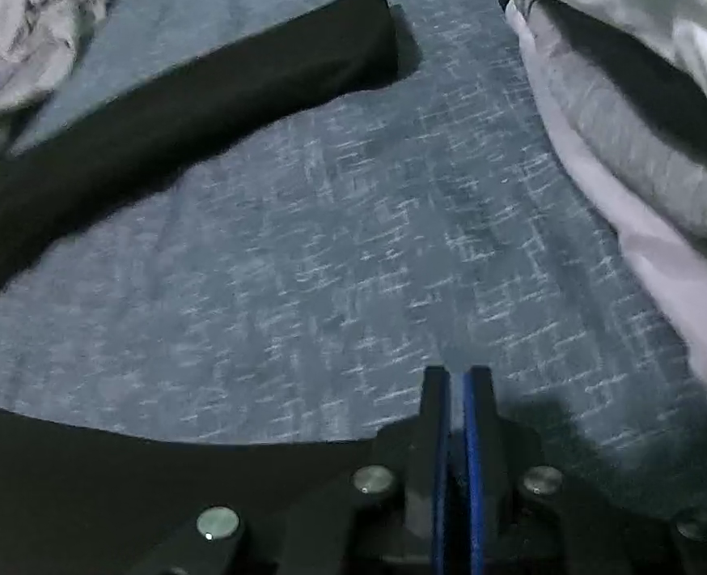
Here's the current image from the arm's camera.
- nearer to lens (the point at (243, 447) / the point at (394, 131)): The point at (243, 447)
- nearer to lens (the point at (276, 468) / the point at (689, 376)): The point at (689, 376)
- the point at (201, 125) z distance from camera: 28.7 cm
- the point at (392, 97) distance from the point at (31, 227): 26.7 cm
